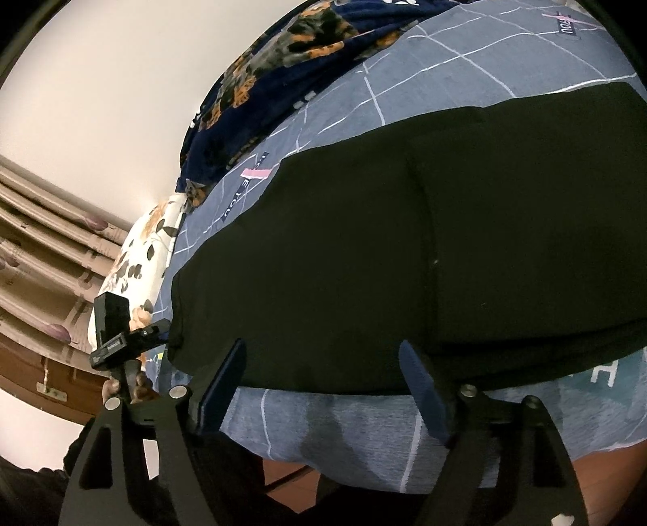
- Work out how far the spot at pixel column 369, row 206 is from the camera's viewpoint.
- 16.1 centimeters.
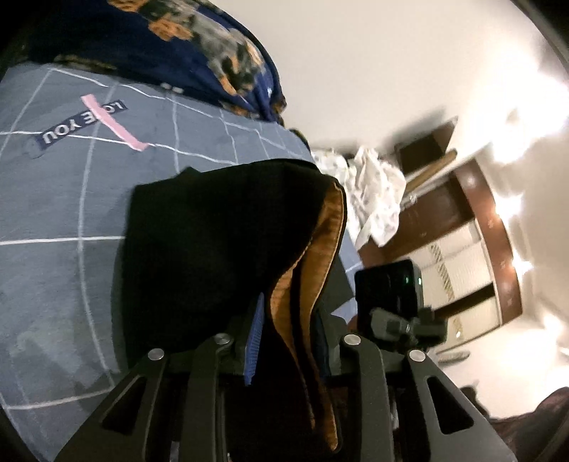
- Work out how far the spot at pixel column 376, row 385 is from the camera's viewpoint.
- 5.2 centimeters.
